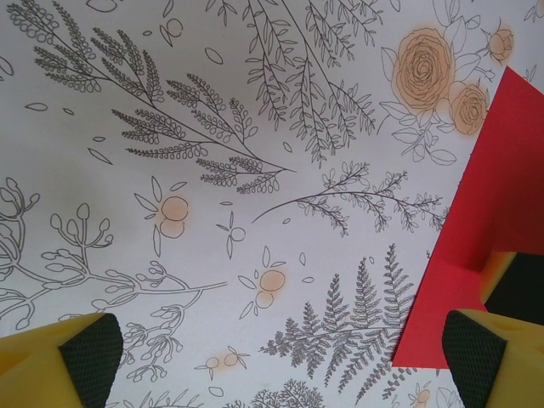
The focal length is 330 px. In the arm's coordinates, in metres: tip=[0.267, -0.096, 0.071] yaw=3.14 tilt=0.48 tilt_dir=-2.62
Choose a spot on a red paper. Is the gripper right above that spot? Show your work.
Red paper: pixel (497, 207)
Spot straight below the gripper: (224, 256)
Gap right in the picture ~ 0.180 m
Gap up in the picture ~ 0.002 m
Picture right, in the arm's axes = (cos(yaw), sin(yaw)) = (cos(3.14), sin(3.14)) = (-1.000, 0.002)
Picture up, in the arm's axes = (-sin(yaw), cos(yaw)) = (-0.002, -1.000)
Move = gap right * picture right + gap up * picture up = 0.180 * (-1.000, 0.002) + 0.002 * (-0.002, -1.000) = (-0.180, -0.002) m
New position = tip + move = (0.267, -0.096) + (-0.180, -0.002) = (0.087, -0.098) m
Length of the move = sqrt((-0.180)**2 + (-0.002)**2) = 0.180 m
Lined up (within 0.02 m)? 0.180 >= 0.02, so no
